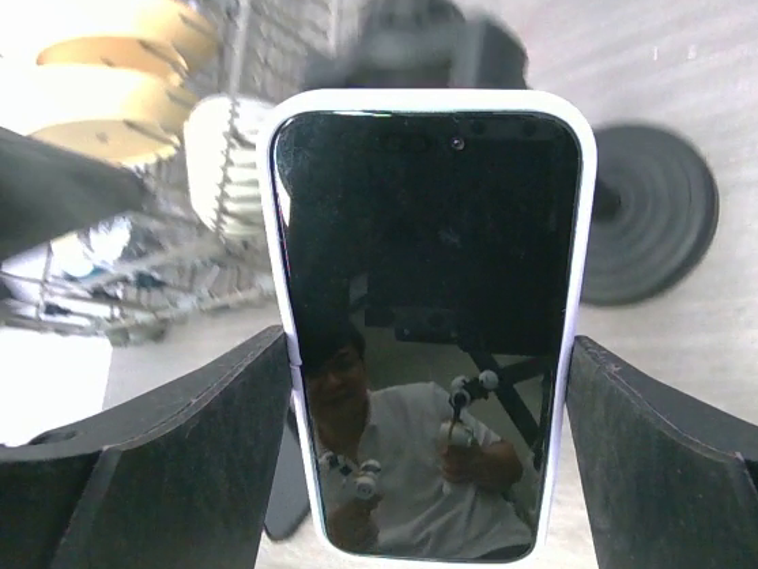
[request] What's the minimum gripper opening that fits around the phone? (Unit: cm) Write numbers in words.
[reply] Seven centimetres
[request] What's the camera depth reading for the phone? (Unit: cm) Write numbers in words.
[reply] Twelve centimetres
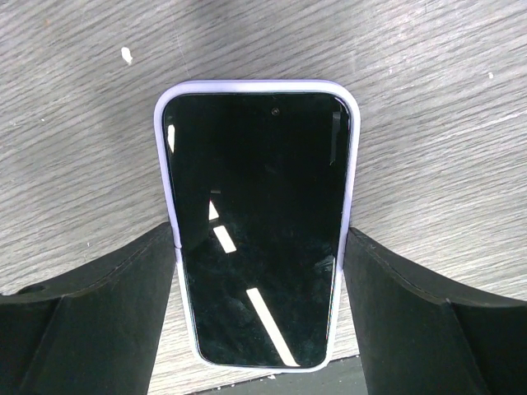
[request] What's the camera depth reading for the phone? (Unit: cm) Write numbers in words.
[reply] Thirteen centimetres
